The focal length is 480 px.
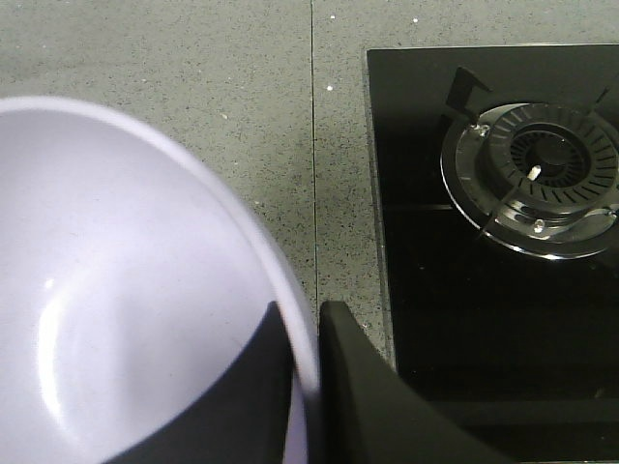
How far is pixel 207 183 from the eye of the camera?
0.372ft

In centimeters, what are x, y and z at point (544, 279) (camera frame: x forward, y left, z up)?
(39.8, -19.3, -5.2)

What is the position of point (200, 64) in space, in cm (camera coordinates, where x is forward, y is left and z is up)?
(53.2, 12.1, 17.0)

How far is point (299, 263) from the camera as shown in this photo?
41.2 cm

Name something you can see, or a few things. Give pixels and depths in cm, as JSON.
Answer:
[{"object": "black hob", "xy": [484, 309], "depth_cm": 38.6}, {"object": "bowl", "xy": [127, 309], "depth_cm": 14.8}]

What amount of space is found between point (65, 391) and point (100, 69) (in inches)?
18.40

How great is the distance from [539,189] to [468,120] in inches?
4.04

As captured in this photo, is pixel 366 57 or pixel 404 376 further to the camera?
pixel 366 57

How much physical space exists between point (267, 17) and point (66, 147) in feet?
1.60

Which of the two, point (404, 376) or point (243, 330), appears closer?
point (243, 330)

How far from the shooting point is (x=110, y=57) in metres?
0.54

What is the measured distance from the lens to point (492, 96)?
48.5 centimetres

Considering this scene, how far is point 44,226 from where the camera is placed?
14.8 cm

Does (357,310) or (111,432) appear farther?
(357,310)

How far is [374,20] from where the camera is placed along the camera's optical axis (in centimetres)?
56.1

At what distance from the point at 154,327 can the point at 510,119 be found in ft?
1.29

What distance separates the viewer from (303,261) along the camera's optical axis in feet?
1.35

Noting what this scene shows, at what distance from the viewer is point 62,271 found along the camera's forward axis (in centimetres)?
15.2
